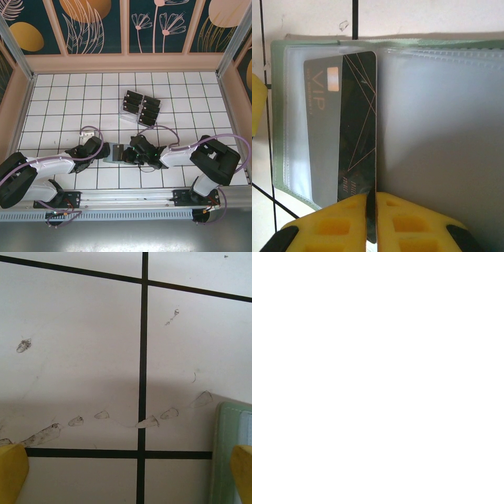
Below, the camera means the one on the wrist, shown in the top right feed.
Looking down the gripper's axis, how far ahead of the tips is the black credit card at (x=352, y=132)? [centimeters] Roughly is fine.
approximately 2 cm

